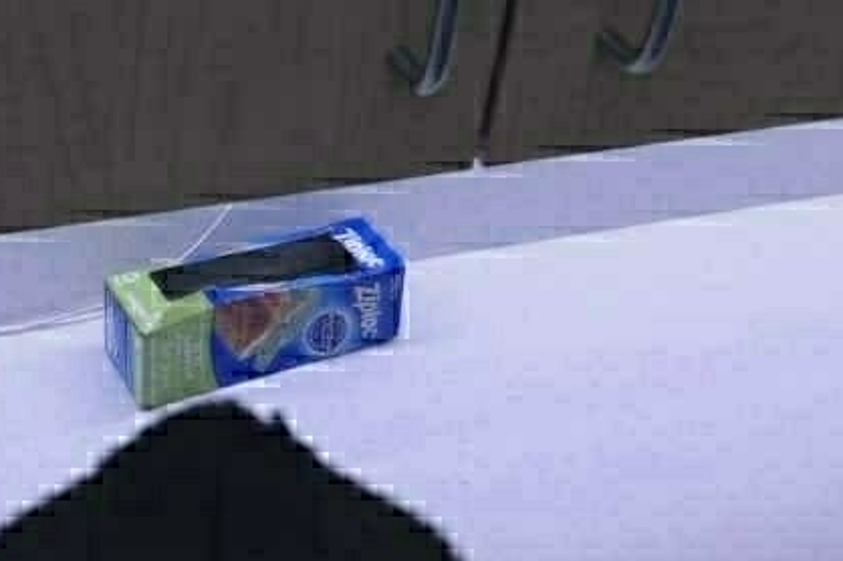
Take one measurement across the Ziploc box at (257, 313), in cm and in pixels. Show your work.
Physical size ≈ 7.3 cm
Opposite edges: (242, 250), (271, 372)
Size in pixels = √((271 − 242)² + (372 − 250)²) = 125 px
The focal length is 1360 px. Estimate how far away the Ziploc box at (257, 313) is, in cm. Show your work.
Depth = focal length × physical size ÷ size in pixels = 1360 × 7.3 ÷ 125 = 79.4 cm
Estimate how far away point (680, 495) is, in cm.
75.7
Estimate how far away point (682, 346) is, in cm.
85.3
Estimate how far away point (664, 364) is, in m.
0.838
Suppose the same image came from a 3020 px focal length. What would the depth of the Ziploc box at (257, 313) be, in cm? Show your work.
Depth = focal length × physical size ÷ size in pixels = 3020 × 7.3 ÷ 125 = 176.4 cm
